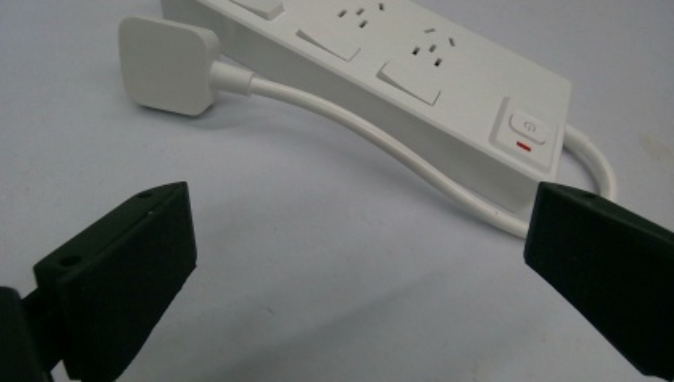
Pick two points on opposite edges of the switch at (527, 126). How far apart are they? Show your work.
True size ≈ 1.8 cm
Endpoints: (510, 117), (545, 136)
Size in pixels = √((545 - 510)² + (136 - 117)²) = 40 px
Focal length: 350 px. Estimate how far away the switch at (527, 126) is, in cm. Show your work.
Depth = focal length × true size / size in pixels = 350 × 1.8 / 40 = 15.8 cm
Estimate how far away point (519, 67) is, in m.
0.18
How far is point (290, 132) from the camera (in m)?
0.16
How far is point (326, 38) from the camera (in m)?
0.16
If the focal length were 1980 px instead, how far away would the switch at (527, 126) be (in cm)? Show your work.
Depth = focal length × true size / size in pixels = 1980 × 1.8 / 40 = 89.1 cm
